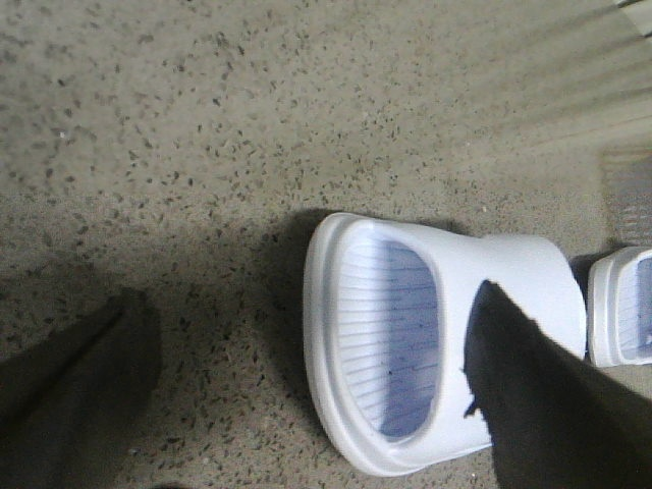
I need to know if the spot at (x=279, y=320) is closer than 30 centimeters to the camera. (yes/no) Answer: Yes.
